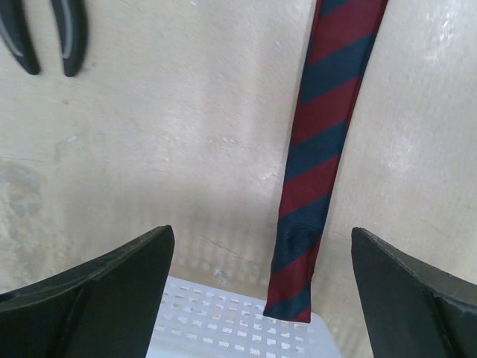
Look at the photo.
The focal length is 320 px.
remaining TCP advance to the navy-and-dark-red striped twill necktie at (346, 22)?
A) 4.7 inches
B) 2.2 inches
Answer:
A) 4.7 inches
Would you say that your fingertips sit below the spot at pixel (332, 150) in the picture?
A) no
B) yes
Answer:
B) yes
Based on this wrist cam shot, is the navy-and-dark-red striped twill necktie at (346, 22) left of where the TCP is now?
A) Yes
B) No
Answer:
B) No
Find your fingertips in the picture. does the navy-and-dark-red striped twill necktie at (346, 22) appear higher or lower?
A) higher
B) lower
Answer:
A) higher
